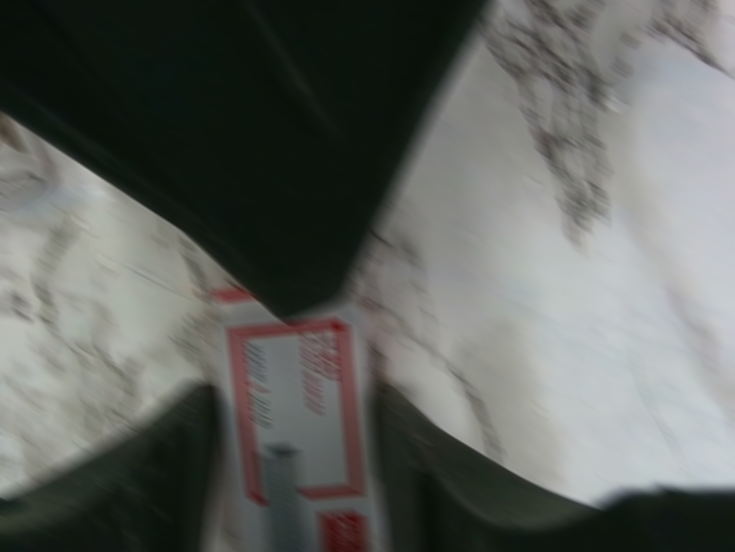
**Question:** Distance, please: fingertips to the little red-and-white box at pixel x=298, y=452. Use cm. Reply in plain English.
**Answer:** 1.7 centimetres from the fingertips.

